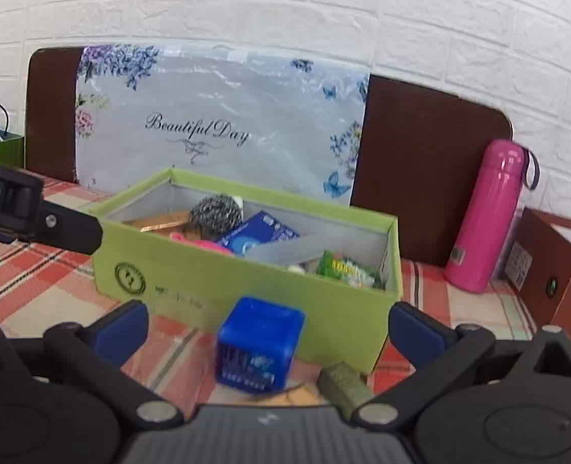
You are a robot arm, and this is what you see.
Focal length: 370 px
The small blue cube-shaped box at pixel (258, 347) — depth?
250 mm
Point (434, 112) — depth?
458 mm
Point (358, 364) — depth?
302 mm
Point (76, 221) — depth?
141 mm
Point (24, 82) — depth?
606 mm
